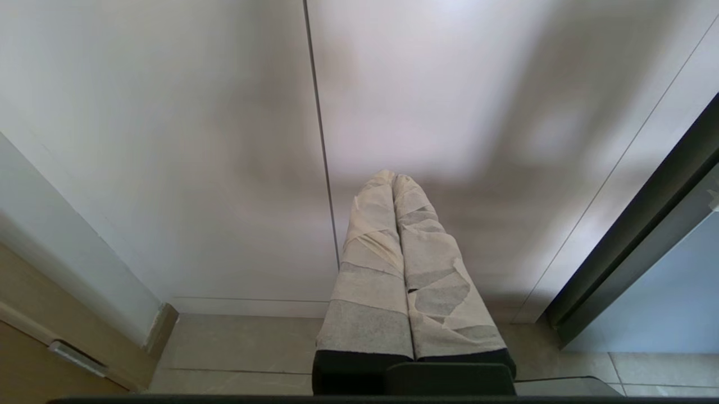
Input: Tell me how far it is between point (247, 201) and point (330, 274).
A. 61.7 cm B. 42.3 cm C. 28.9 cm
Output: C. 28.9 cm
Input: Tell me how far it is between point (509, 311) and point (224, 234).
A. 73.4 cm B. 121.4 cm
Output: A. 73.4 cm
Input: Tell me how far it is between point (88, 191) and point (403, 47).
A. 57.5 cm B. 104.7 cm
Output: A. 57.5 cm
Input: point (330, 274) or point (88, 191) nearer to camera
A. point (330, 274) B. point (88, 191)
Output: B. point (88, 191)
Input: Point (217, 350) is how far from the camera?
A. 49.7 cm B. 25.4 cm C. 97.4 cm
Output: C. 97.4 cm
